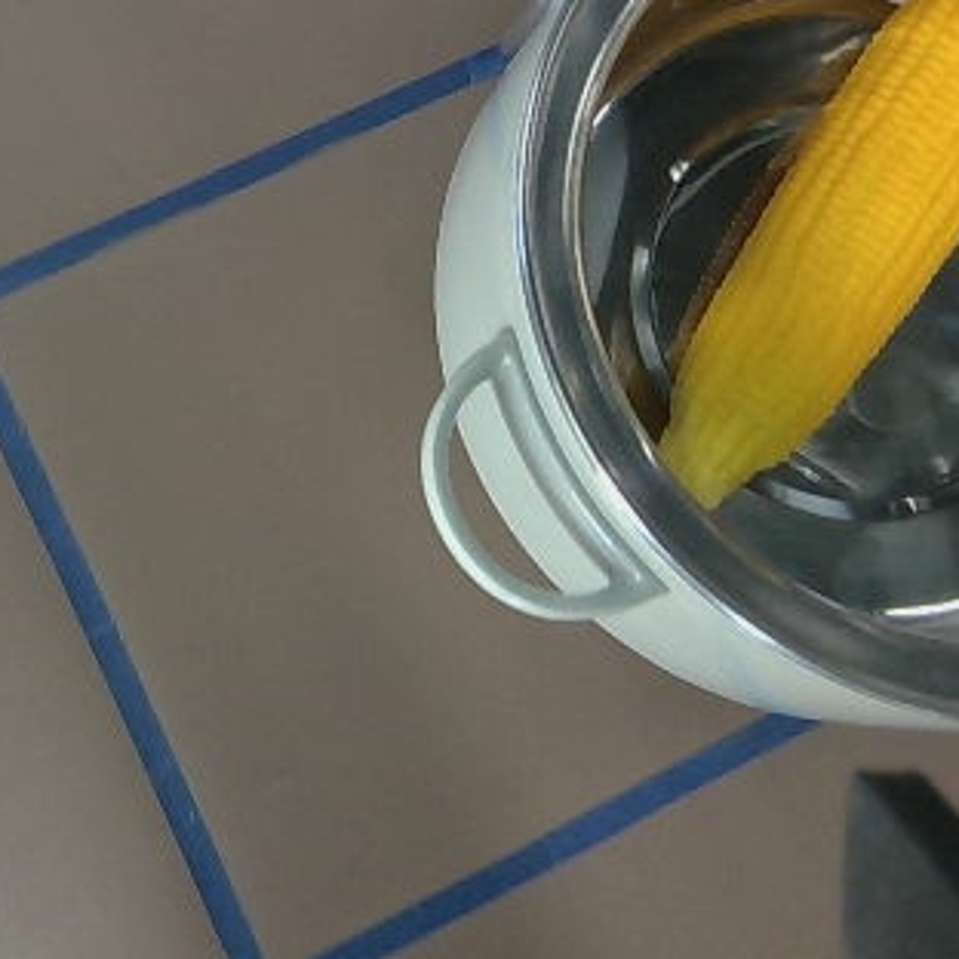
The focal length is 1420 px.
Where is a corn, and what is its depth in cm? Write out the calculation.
Location: (911, 142)
Edges: (779, 191), (920, 291)
Size in pixels = √((920 − 779)² + (291 − 191)²) = 173 px
True size ≈ 4.8 cm
Distance = focal length × true size ÷ size in pixels = 1420 × 4.8 ÷ 173 = 39.4 cm
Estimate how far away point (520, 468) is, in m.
0.362
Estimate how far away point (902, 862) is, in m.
0.132
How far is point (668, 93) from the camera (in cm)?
43.6
